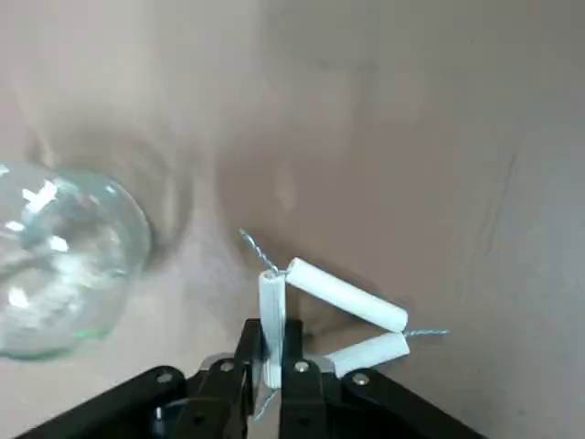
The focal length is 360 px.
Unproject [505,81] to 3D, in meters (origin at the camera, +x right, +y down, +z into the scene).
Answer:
(0.080, -0.054, 0.132)

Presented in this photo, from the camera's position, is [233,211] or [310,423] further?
[233,211]

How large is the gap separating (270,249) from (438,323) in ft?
0.282

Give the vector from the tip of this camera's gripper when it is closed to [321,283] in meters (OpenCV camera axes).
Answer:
(0.020, -0.025, 0.000)

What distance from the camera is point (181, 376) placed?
108 millimetres

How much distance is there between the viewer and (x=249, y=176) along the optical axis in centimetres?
15.2

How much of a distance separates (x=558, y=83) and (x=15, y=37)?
212mm

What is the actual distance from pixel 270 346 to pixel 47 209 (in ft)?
0.354

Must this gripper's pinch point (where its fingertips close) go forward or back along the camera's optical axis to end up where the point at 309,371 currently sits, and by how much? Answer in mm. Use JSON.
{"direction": "back", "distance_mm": 50}

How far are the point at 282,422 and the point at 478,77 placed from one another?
134mm

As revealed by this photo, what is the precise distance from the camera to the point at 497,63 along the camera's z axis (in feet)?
0.428

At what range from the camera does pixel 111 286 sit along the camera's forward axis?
0.531 feet

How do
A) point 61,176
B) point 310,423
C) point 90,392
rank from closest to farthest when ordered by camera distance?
point 310,423, point 61,176, point 90,392

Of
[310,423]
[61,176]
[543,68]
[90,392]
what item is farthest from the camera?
[90,392]

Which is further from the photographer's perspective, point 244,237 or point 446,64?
point 244,237

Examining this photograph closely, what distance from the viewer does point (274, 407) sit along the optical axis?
18.9cm

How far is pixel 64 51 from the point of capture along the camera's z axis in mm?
143

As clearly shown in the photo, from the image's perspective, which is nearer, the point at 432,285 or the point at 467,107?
the point at 467,107

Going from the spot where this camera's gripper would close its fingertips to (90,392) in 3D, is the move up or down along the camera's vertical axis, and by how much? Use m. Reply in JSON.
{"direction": "down", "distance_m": 0.044}

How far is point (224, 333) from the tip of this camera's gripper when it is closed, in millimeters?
34

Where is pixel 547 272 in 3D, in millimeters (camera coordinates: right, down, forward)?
(111, 21, 153)

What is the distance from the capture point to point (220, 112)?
0.145 meters

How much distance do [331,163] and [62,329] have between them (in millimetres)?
138

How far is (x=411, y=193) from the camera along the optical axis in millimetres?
148

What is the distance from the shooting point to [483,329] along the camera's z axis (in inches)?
6.48

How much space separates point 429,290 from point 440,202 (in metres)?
0.041

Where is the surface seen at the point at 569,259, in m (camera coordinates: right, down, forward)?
(0.118, 0.015, 0.151)
